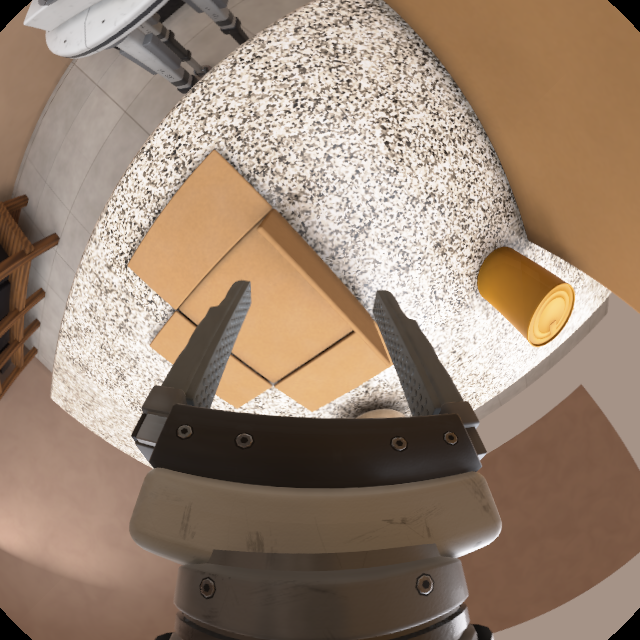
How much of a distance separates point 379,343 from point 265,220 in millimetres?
200

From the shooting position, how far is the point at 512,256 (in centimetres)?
31.5

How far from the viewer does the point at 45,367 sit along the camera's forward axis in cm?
173.4

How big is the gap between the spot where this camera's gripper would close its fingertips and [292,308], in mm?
218

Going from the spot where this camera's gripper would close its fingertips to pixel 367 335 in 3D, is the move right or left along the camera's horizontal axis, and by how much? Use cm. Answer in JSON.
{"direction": "right", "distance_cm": 5.8}

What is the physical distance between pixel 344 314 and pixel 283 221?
0.448ft

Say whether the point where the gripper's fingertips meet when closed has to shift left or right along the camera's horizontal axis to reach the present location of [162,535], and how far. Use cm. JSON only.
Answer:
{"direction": "left", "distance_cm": 2.5}

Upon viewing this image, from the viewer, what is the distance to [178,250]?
313mm

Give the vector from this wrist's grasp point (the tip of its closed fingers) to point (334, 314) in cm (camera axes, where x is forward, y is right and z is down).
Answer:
(22.5, 2.6, 0.7)

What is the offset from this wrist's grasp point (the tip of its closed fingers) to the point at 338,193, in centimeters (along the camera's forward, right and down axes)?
(13.4, 2.8, -14.5)

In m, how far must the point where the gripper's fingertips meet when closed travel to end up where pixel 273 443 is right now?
0.122

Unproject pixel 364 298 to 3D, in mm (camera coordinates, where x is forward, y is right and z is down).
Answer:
(387, 67, -32)

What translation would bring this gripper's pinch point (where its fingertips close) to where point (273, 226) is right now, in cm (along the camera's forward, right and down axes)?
(7.6, -4.2, -7.7)

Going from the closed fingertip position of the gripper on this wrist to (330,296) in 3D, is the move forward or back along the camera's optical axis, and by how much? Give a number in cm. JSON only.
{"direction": "forward", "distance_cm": 9.0}

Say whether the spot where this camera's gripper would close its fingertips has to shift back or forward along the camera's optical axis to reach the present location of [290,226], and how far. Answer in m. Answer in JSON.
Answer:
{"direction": "forward", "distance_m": 0.144}

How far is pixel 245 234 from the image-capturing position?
1.047 ft

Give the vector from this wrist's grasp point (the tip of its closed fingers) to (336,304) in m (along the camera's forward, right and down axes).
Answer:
(0.092, 0.021, 0.000)

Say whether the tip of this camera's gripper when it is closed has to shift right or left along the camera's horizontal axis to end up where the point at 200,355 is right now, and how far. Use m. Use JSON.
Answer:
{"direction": "left", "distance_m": 0.042}

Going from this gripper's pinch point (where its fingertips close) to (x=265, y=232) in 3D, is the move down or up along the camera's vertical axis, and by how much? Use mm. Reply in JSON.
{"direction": "up", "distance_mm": 61}

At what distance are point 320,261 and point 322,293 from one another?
9.3 cm
